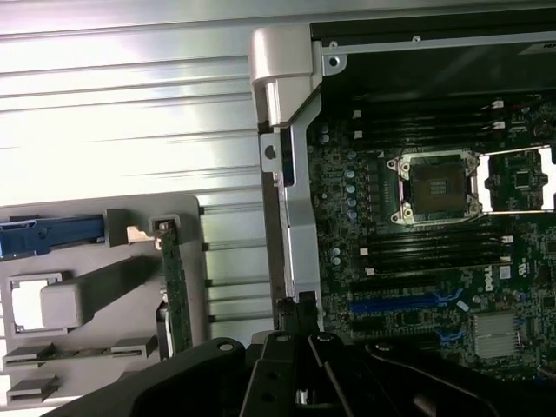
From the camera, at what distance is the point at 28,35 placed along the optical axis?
1.190 ft

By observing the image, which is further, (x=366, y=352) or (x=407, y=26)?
(x=407, y=26)

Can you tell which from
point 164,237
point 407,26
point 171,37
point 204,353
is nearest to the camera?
point 204,353

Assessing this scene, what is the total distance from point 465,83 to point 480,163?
8.3 centimetres

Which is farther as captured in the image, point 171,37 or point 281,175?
point 171,37

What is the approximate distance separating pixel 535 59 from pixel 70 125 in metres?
0.438

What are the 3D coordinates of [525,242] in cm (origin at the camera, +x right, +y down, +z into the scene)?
(26.2, 3.2, 35.8)

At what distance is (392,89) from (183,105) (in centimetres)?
21.3

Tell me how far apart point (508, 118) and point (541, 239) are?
5.21 inches

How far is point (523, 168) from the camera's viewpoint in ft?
1.163

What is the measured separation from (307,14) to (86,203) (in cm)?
31.0

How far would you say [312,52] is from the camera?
0.202 metres

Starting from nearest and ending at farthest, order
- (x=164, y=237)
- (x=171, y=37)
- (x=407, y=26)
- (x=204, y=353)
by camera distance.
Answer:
1. (x=204, y=353)
2. (x=407, y=26)
3. (x=164, y=237)
4. (x=171, y=37)

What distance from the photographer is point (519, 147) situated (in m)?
0.353

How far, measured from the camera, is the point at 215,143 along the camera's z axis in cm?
36.7

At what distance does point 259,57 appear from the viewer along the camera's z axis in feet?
0.667

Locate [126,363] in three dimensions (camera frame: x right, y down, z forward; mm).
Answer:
(-162, 163, 365)

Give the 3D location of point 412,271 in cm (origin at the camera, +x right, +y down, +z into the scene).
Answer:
(13.9, 6.0, 35.1)

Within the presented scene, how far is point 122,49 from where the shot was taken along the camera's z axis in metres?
0.363

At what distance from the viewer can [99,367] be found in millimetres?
366

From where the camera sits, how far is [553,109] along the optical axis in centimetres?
35.5

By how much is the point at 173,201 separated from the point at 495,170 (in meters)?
0.340

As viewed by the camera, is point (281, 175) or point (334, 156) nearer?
point (281, 175)
